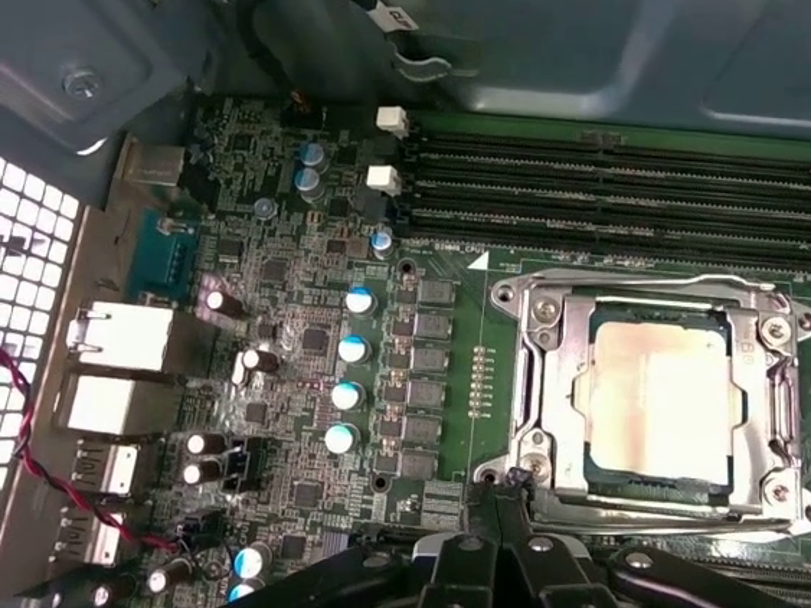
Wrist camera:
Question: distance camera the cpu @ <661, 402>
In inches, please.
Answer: The camera sees the cpu @ <661, 402> at a depth of 6.5 inches.

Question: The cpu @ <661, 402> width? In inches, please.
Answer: The cpu @ <661, 402> measures 1.8 inches across.

